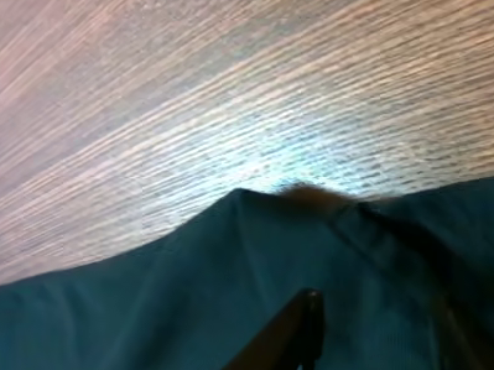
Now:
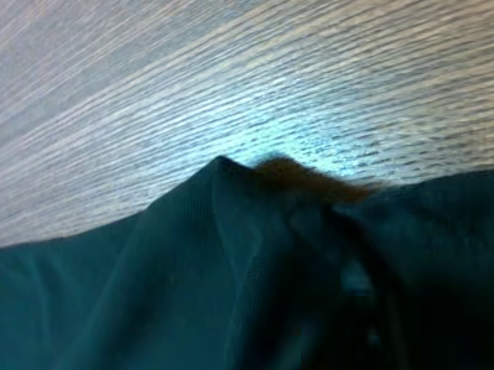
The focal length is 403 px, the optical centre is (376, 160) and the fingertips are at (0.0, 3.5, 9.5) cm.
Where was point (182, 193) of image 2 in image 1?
[206, 219]
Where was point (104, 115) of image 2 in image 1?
[124, 149]
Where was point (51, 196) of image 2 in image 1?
[74, 226]
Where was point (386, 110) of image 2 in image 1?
[385, 136]
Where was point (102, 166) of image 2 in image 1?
[124, 196]
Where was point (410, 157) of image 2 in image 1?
[407, 177]
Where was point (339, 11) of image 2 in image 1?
[339, 51]
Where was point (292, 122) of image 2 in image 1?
[301, 150]
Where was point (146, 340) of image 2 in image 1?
[172, 357]
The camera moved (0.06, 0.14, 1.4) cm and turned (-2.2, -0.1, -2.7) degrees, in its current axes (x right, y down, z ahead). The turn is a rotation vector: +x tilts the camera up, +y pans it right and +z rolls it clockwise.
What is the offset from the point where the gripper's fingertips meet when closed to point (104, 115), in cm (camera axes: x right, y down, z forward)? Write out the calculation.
Same point in image 1: (124, 149)
Lens distortion: small
Without the rotation = (124, 149) rotated by (2.2, 0.1, 2.7) degrees = (126, 122)
Parallax in x = 126 - 104 = 22 px
Pixels from centre = 126 - 376 = -250 px
Depth = (focal length * move right - pixels from centre * move ahead) / parallax = (403 * 0.06 - (-250) * 1.4) / 22 = (24.18 - (-350)) / 22 = 374.18 / 22 = 17.0 cm
Right of the camera = (x - centre x) * depth / focal length = (104 - 376) * 17.0 / 403 = -11.5 cm
Down from the camera = (y - centre y) * depth / focal length = (115 - 160) * 17.0 / 403 = -1.9 cm
Offset = (right, down, depth) - fingertips = (-11.5, -1.9, 17.0) - (0.0, 3.5, 9.5) = (-11.5, -5.4, 7.5) cm
Between the fingers? no
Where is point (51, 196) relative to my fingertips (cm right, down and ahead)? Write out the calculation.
Same point in image 1: (74, 226)
Lens distortion: small
Without the rotation = (74, 226) rotated by (2.2, 0.1, 2.7) degrees = (74, 196)
Parallax in x = 74 - 51 = 23 px
Pixels from centre = 74 - 376 = -302 px
Depth = (focal length * move right - pixels from centre * move ahead) / parallax = (403 * 0.06 - (-302) * 1.4) / 23 = (24.18 - (-422.8)) / 23 = 446.98 / 23 = 19.4 cm
Right of the camera ~ -15.9 cm
Down from the camera ~ 1.7 cm
Offset = (right, down, depth) - fingertips = (-15.9, 1.7, 19.4) - (0.0, 3.5, 9.5) = (-15.9, -1.8, 9.9) cm
Between the fingers? no
